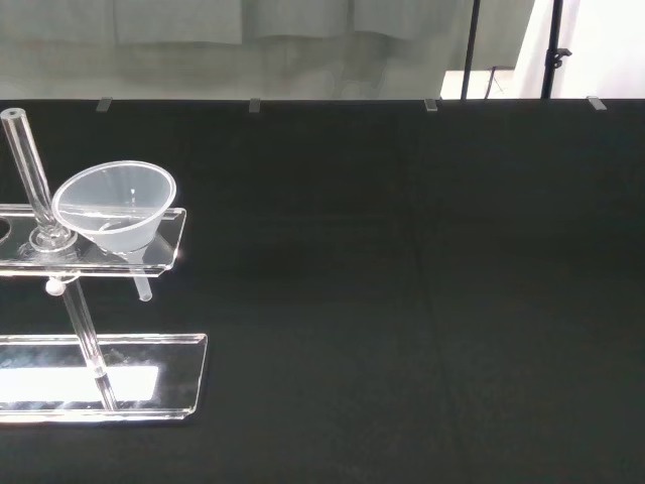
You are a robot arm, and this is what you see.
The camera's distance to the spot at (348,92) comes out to 121.6cm.
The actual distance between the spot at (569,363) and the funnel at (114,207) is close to 45.6cm.
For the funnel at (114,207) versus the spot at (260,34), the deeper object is the spot at (260,34).
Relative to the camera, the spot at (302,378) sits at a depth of 59.9cm.
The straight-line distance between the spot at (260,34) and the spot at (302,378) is 73.5cm.
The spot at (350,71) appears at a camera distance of 118.5cm.
